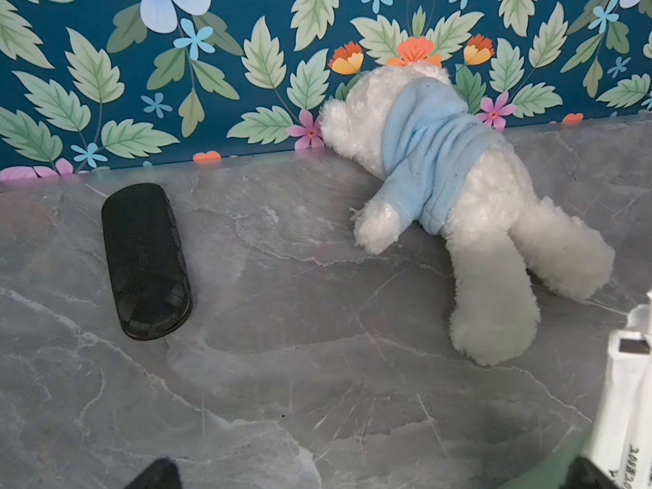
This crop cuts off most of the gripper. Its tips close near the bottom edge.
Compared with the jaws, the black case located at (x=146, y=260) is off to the left.
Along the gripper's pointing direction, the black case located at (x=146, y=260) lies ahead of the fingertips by 264 mm.
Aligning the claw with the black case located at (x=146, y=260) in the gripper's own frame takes 206 mm left and 96 mm down.
